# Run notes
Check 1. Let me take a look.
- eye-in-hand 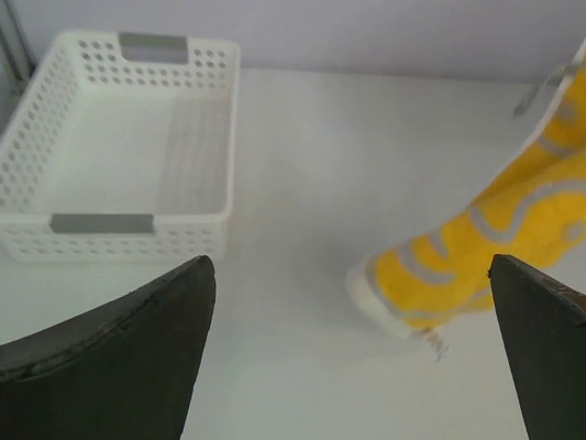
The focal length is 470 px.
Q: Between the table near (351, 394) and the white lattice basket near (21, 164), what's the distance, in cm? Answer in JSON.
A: {"result_cm": 38.6}
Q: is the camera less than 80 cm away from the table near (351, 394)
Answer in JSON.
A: {"result": true}
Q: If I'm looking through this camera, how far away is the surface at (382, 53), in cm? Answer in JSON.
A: {"result_cm": 69.9}
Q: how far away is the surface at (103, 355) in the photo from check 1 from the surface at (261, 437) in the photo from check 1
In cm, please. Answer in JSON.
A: {"result_cm": 33.2}
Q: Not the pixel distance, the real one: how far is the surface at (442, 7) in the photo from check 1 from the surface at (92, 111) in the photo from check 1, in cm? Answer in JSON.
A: {"result_cm": 48.8}
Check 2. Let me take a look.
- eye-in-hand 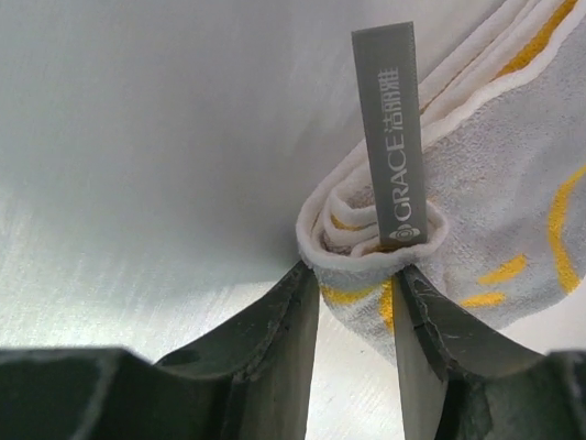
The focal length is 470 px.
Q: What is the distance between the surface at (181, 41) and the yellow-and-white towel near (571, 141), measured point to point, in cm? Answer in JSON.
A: {"result_cm": 15.2}
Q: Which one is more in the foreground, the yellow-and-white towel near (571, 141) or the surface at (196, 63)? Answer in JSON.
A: {"result": "surface at (196, 63)"}
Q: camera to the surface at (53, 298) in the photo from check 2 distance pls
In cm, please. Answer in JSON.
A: {"result_cm": 12.0}
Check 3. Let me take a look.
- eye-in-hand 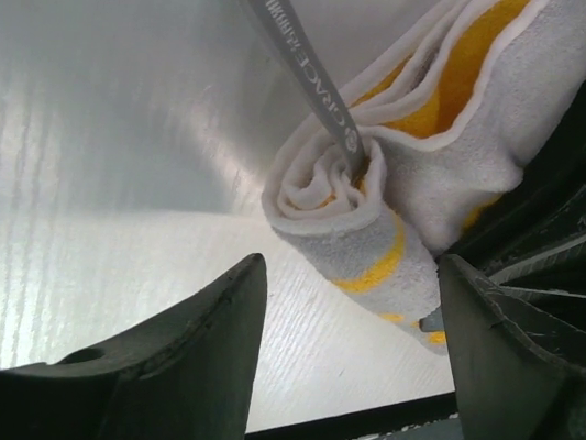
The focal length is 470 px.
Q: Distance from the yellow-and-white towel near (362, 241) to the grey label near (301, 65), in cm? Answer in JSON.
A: {"result_cm": 5.3}
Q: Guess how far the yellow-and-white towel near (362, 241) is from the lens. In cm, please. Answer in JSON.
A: {"result_cm": 14.0}
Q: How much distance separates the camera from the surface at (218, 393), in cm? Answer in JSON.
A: {"result_cm": 9.8}
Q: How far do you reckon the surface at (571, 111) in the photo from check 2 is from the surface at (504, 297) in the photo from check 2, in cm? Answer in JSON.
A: {"result_cm": 8.5}
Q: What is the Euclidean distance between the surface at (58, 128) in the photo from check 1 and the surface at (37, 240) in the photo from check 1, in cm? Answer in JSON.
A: {"result_cm": 17.8}
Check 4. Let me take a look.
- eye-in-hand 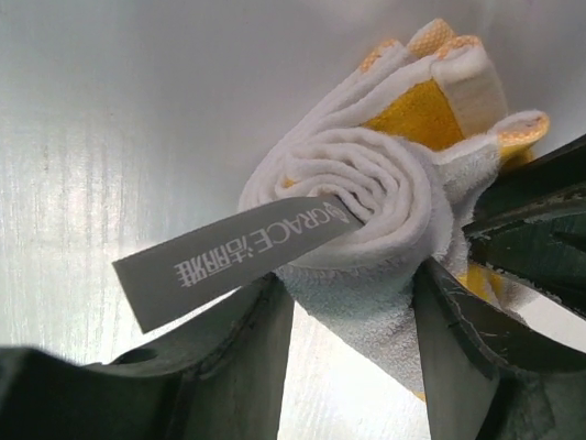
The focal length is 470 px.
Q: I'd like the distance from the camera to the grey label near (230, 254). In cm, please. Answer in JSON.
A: {"result_cm": 9.9}
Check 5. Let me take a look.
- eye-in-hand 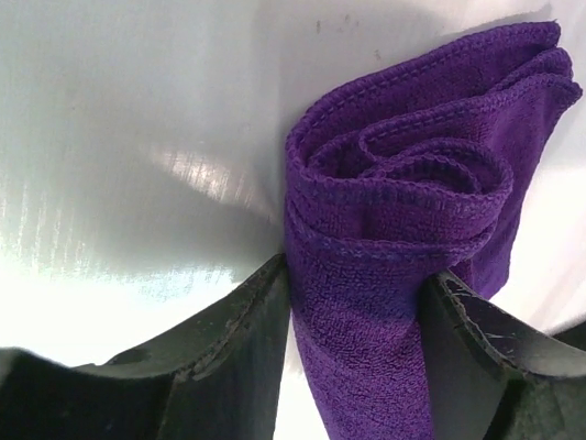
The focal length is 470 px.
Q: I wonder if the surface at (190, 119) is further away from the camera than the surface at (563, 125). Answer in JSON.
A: {"result": false}
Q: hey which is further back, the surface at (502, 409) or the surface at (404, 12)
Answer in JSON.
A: {"result": "surface at (404, 12)"}
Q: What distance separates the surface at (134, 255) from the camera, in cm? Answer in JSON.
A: {"result_cm": 12.3}
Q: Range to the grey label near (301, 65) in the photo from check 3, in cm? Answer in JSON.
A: {"result_cm": 12.1}
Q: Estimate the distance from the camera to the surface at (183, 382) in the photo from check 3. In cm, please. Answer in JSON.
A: {"result_cm": 8.0}
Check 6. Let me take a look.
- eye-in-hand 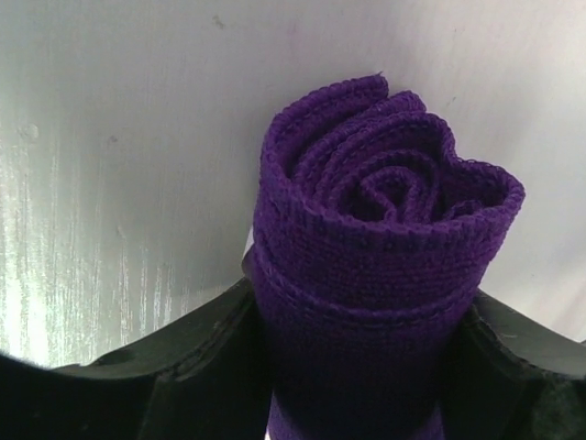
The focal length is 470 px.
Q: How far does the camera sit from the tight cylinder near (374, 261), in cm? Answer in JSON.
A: {"result_cm": 8.1}
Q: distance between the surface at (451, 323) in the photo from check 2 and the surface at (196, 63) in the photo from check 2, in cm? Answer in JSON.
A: {"result_cm": 7.5}
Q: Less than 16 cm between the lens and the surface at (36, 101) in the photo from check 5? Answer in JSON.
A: {"result": true}
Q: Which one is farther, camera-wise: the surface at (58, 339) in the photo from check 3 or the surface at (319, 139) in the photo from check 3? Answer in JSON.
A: {"result": "surface at (58, 339) in the photo from check 3"}
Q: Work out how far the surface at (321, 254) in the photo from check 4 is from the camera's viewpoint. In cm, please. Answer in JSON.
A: {"result_cm": 12.1}
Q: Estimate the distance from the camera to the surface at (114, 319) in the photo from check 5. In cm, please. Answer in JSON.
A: {"result_cm": 13.2}
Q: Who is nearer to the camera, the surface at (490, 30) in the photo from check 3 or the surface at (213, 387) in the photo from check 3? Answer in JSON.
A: {"result": "surface at (213, 387) in the photo from check 3"}
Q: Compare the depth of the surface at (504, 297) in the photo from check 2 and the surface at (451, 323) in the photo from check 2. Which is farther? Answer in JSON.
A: {"result": "surface at (504, 297) in the photo from check 2"}
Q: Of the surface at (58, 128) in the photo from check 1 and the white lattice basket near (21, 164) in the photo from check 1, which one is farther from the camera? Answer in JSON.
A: {"result": "surface at (58, 128) in the photo from check 1"}
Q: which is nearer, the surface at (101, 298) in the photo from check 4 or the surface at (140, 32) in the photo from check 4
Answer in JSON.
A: {"result": "surface at (140, 32) in the photo from check 4"}
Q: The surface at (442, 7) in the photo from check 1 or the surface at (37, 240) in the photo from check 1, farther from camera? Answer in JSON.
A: {"result": "surface at (442, 7) in the photo from check 1"}
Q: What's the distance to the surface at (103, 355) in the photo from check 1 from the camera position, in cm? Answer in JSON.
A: {"result_cm": 9.0}
